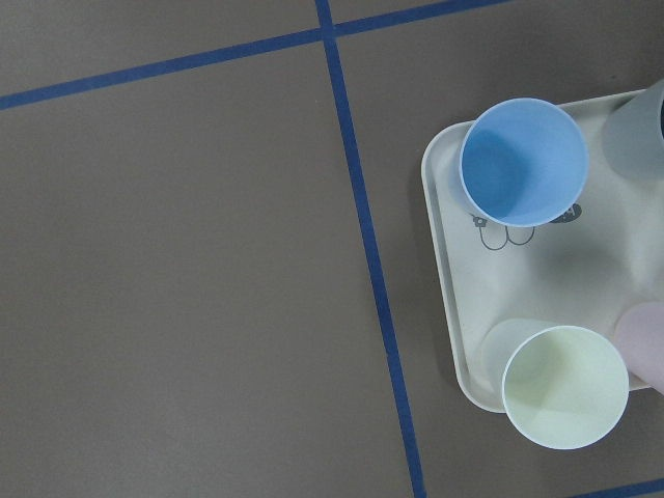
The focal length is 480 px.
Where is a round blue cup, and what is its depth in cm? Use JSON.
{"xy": [524, 160], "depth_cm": 35.3}
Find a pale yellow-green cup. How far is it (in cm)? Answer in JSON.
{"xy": [565, 385], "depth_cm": 34.3}
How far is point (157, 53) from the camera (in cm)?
37.4
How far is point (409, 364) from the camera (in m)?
0.38
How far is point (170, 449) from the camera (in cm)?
38.8
